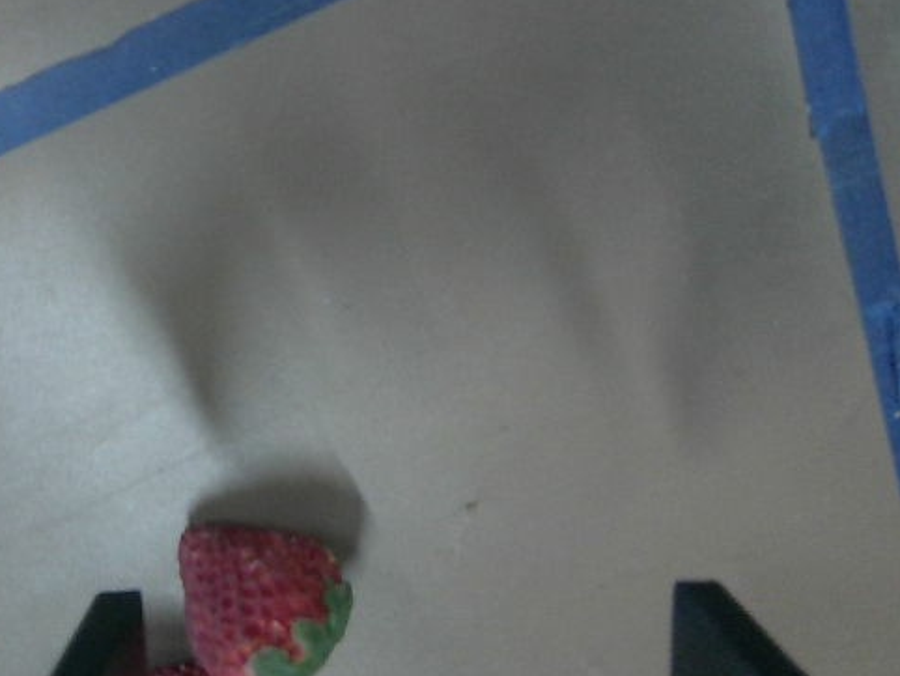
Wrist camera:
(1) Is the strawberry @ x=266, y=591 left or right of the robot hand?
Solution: Left, judging by the image.
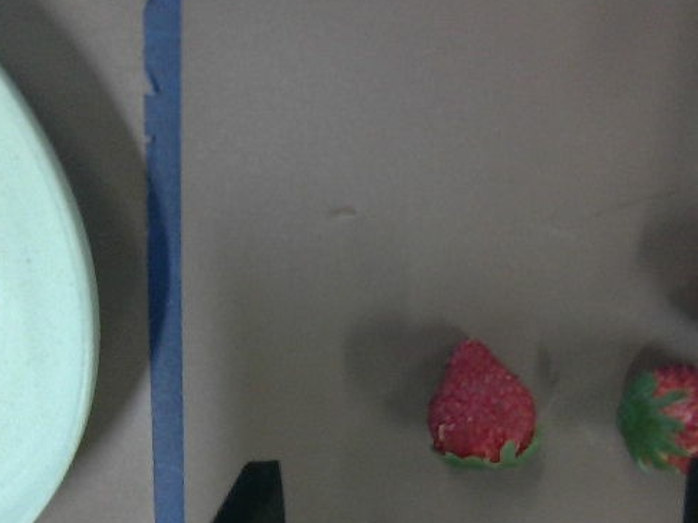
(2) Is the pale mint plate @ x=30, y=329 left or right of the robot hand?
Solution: Left, judging by the image.
